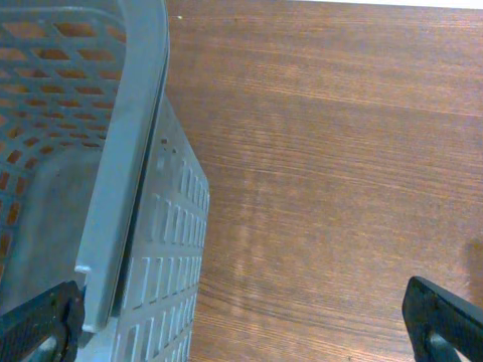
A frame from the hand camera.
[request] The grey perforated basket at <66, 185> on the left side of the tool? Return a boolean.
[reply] True
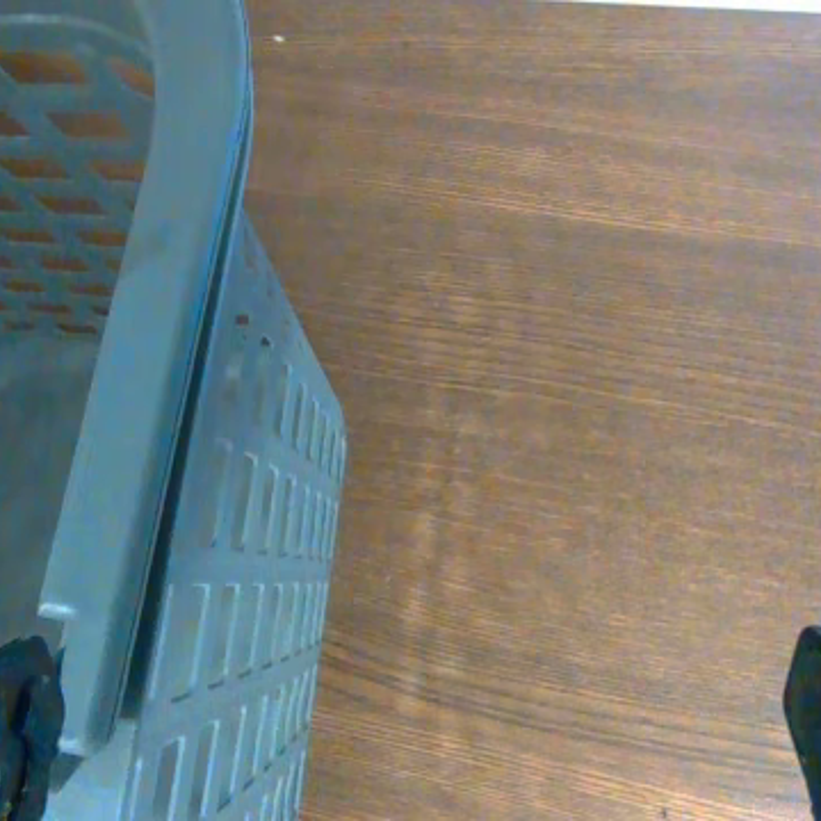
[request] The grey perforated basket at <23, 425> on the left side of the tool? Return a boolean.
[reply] True
